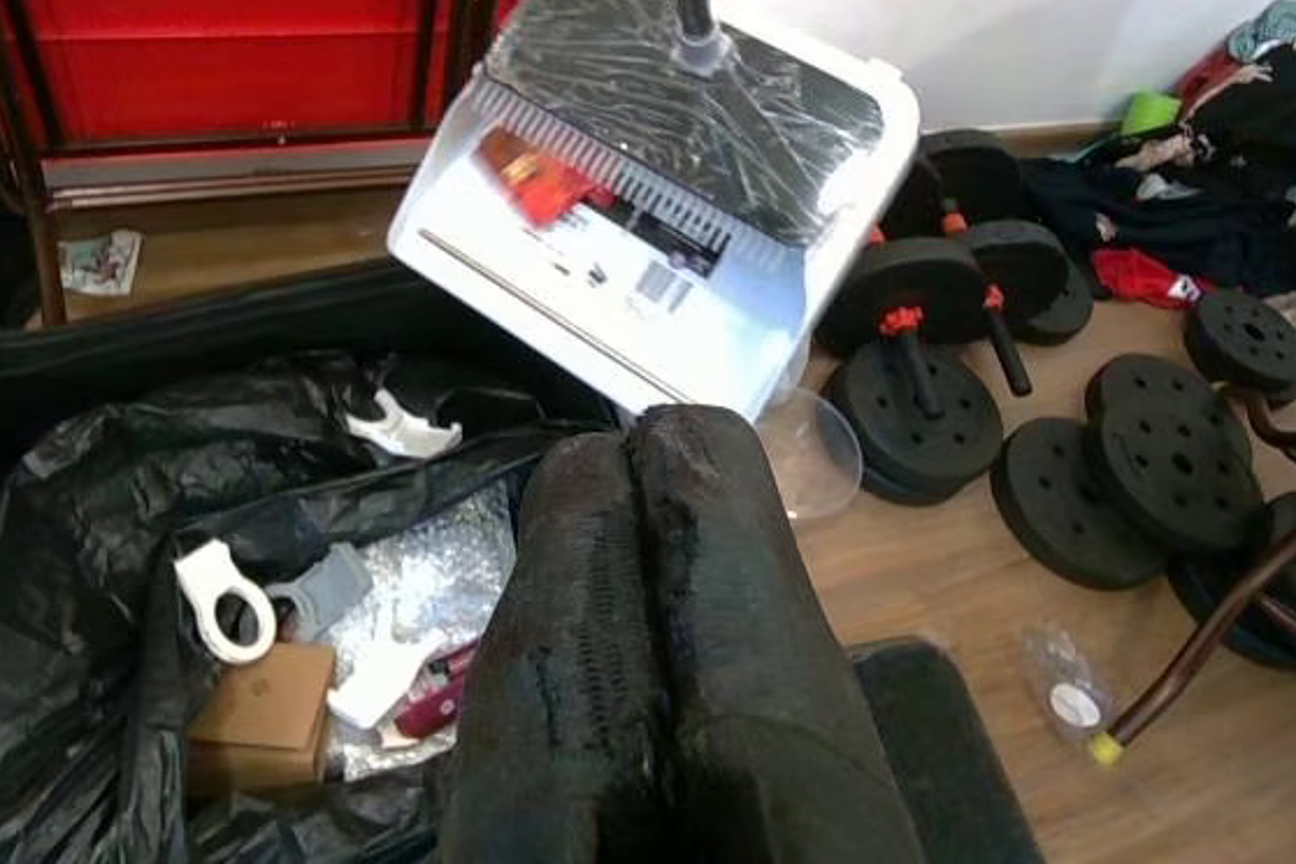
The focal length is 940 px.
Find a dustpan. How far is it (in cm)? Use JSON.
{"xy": [737, 149], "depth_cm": 53.5}
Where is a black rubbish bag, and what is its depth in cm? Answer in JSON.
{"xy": [87, 672], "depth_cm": 58.5}
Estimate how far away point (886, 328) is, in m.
1.09
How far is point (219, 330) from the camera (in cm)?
67.2
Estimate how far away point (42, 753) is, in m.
0.54
